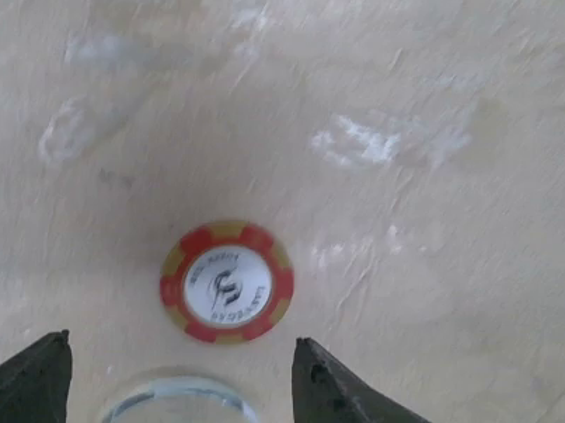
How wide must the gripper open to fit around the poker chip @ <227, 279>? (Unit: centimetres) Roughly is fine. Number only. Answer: 4
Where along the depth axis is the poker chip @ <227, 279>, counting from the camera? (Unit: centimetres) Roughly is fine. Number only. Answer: 18
